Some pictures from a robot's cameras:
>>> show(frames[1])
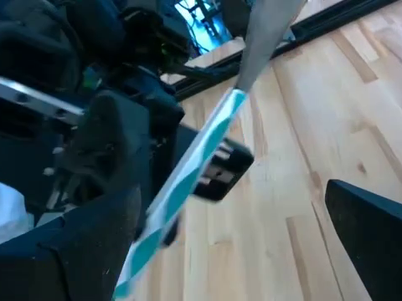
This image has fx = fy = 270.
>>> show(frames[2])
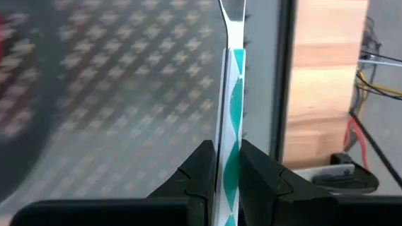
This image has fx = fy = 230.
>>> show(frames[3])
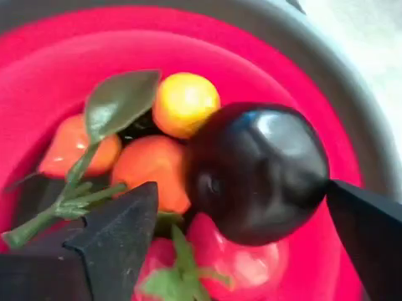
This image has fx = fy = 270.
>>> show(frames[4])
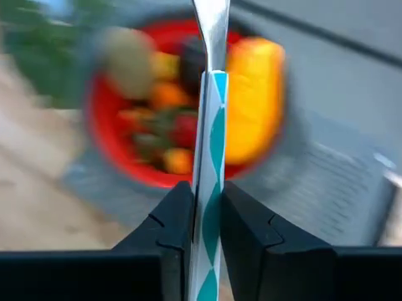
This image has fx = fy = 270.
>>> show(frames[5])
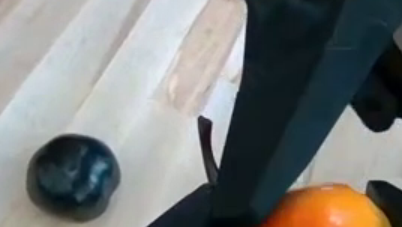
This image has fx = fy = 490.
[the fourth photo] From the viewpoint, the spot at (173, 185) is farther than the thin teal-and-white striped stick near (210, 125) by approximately 14.2 cm.
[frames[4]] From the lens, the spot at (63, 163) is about 45.1 cm away.
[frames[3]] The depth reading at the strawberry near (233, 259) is 12.0 cm.
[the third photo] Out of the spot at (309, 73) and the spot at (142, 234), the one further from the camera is the spot at (309, 73).
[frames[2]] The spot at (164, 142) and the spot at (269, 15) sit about 20.6 cm from each other.
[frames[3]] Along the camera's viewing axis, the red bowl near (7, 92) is 10.6 cm out.
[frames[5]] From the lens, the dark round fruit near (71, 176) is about 31.6 cm away.
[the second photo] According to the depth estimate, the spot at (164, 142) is 31.0 cm from the camera.
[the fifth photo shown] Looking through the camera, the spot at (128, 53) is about 42.7 cm away.
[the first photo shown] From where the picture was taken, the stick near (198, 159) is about 11.0 cm away.
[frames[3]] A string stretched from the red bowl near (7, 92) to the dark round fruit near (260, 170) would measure 9.6 cm.
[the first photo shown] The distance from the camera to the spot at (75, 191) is 20.7 cm.
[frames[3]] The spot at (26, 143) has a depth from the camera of 12.3 cm.
